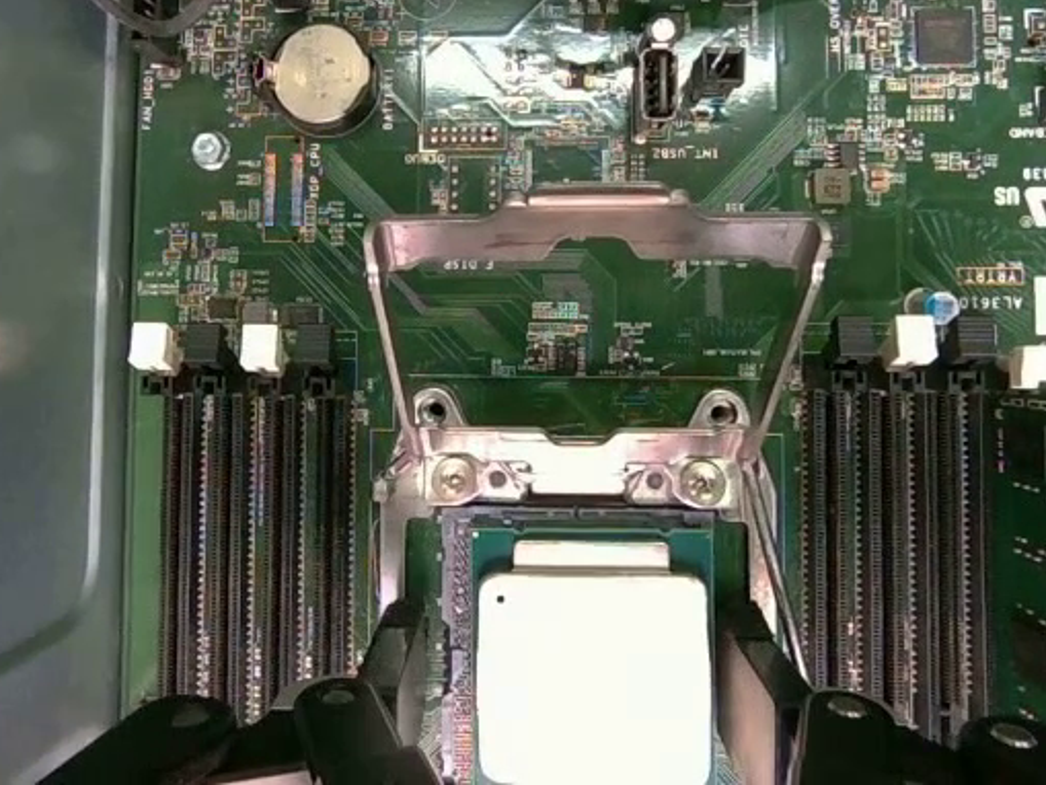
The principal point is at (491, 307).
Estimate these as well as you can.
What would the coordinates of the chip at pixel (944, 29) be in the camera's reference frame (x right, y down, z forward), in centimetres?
(8.9, -5.5, 15.8)

